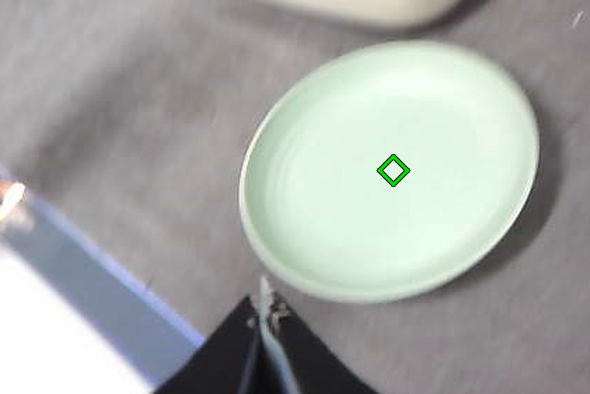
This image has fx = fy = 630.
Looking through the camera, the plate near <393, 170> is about 43.3 cm away.
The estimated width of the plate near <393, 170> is 20.0 cm.
